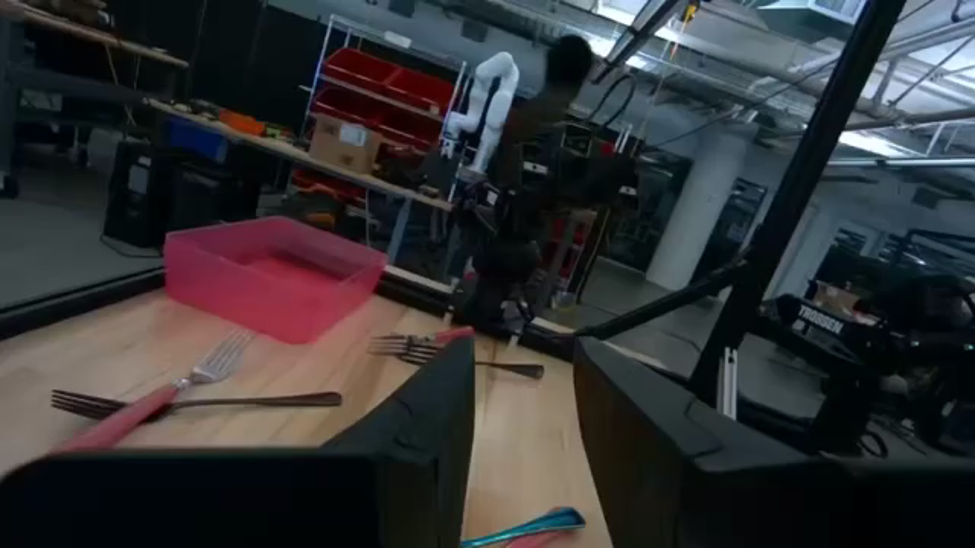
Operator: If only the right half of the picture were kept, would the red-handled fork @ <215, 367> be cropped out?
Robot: yes
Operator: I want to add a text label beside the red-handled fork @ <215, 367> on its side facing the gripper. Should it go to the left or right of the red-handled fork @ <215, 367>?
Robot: right
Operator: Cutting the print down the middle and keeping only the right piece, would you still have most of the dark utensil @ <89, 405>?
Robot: no
